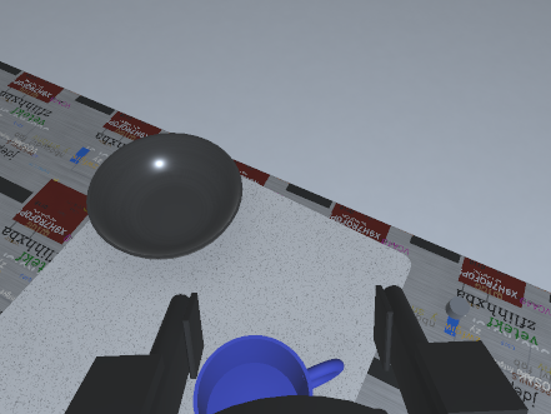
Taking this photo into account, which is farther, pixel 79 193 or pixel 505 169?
pixel 505 169

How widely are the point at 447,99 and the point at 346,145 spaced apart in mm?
466

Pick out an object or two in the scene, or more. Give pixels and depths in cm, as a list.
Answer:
- mug (256, 374): 40.2 cm
- bowl (164, 195): 50.4 cm
- cap (457, 308): 43.5 cm

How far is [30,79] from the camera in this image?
1.976ft

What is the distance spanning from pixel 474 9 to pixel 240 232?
1.942m

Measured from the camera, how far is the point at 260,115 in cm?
152.7

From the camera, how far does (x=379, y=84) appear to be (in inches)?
64.63

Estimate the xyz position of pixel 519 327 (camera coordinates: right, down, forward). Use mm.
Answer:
(248, 122, 441)

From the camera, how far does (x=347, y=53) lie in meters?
1.732

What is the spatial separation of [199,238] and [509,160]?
1.335 meters

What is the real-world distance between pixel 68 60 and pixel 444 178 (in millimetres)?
1401

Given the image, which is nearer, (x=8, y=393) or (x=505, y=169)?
(x=8, y=393)

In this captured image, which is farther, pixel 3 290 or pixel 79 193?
pixel 79 193

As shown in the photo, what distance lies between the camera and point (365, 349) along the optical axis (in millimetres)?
422

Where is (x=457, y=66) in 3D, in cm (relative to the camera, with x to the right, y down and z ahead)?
(72.0, -55.1, 171.8)

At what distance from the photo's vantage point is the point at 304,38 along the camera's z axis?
1771 mm

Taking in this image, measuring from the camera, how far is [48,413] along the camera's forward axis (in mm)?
382

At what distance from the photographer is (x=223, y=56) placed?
1.686 meters
